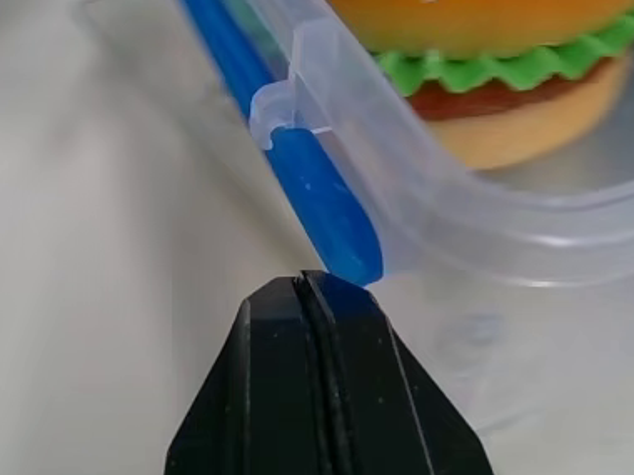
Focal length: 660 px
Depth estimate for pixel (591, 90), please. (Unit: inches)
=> 7.0 inches
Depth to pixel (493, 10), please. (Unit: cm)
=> 14.6 centimetres
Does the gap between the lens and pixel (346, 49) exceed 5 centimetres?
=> yes
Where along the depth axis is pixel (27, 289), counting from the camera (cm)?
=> 17.7 centimetres
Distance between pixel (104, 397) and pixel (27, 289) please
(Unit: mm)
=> 43 millimetres
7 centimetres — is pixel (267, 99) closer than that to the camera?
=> no
